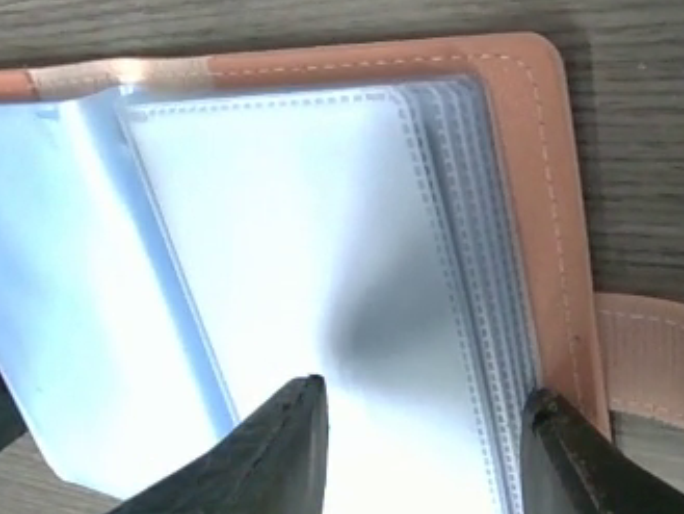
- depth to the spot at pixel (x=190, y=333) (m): 0.173
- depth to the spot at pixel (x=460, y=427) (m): 0.145
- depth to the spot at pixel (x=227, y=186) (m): 0.148
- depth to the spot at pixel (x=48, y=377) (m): 0.206
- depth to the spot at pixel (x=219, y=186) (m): 0.149
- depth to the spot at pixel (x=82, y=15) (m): 0.165
